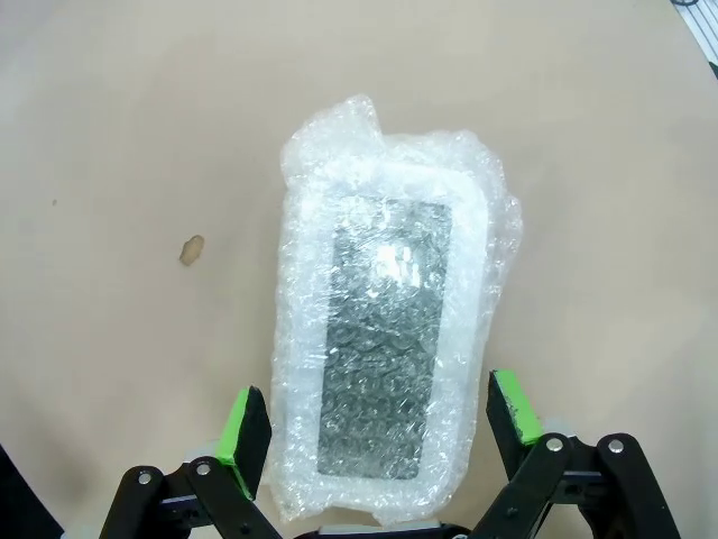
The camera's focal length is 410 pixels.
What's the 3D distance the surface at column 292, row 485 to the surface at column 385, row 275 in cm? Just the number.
9.3
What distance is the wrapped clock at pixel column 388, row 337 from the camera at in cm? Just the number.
14.4
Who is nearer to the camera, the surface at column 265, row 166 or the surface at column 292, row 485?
surface at column 292, row 485
